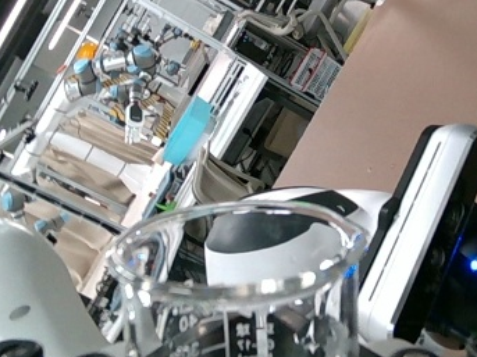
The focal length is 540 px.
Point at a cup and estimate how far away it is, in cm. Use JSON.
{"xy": [239, 289], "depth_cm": 9.6}
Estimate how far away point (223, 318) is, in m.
0.10
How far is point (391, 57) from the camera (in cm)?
108.3
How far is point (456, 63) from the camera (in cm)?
82.7
